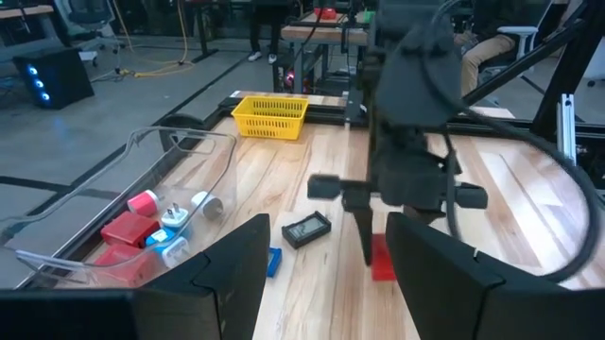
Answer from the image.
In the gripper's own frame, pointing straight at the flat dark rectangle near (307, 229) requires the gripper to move down.
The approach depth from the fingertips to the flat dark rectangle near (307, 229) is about 0.285 m.
